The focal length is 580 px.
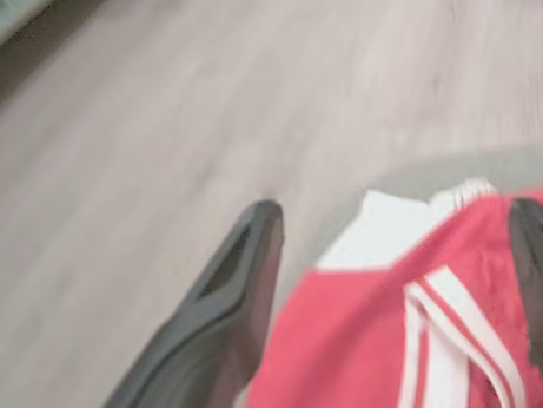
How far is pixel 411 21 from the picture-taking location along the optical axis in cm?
114.0

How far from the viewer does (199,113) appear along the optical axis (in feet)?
4.072

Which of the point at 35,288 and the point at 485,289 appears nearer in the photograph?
the point at 485,289

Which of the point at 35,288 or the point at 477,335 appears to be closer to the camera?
the point at 477,335

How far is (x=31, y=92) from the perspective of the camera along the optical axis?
1.713 meters

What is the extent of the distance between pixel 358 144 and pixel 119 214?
18.05 inches

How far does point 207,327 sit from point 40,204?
127.1 cm

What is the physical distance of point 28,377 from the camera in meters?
0.935

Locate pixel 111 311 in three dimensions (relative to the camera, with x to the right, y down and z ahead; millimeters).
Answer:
(-237, 163, 951)

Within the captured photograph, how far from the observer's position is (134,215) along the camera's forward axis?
1.098 meters

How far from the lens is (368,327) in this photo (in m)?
0.212

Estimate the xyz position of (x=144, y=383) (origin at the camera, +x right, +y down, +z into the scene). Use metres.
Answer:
(-0.014, 0.021, 0.072)

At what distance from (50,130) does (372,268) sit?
4.612 feet

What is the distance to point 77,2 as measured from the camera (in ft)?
6.992

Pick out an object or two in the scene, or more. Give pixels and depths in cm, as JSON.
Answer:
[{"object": "garment", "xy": [369, 383], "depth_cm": 20.1}]

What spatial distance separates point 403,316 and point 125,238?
901 mm

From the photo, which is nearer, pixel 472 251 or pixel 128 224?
pixel 472 251

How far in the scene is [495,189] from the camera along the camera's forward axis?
11.20 inches
